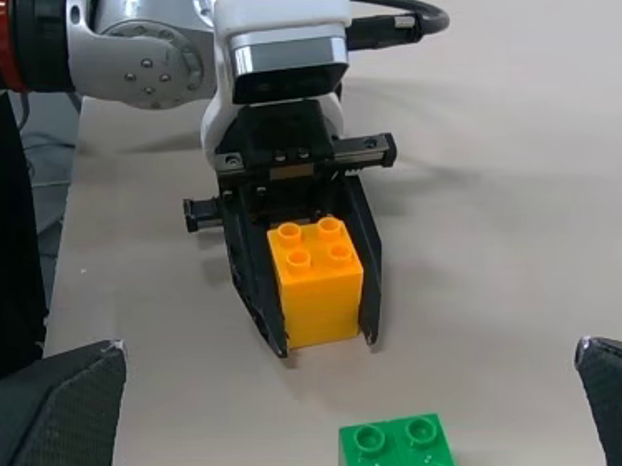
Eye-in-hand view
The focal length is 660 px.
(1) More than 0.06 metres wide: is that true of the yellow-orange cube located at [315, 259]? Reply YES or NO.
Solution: NO
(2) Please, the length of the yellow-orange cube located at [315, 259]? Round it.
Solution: About 5 centimetres
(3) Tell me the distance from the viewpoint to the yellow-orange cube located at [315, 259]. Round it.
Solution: About 24 centimetres
